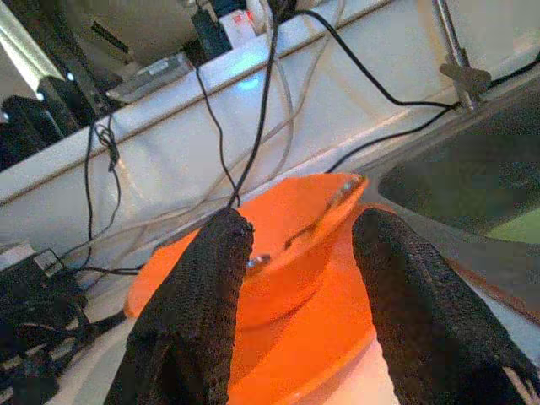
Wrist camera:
If I drew a straight line from point <301, 59> to point <461, 96>, how long would it be (mm)?
245 millimeters.

If I drew a straight line from point <129, 296> to point <229, 252>, how long would it be (mm)?
192 millimeters.

If I drew a straight line from point <449, 167> to point <82, 301>, how long would it be (mm)?
569 millimeters.

Distance from camera: which is greater, point <229, 252> or point <449, 167>?
Point <449, 167>.

Estimate the distance between the camera and point <129, 296>. Measure in mm.
244 millimeters.

Depth reading at point <104, 75> (mm)?
576 millimeters.

Tell me if point <461, 96> is beyond 1200 millimeters from the camera.
Nope.

In this picture, how far from the camera is point <82, 301> (mm)?
503 millimeters.

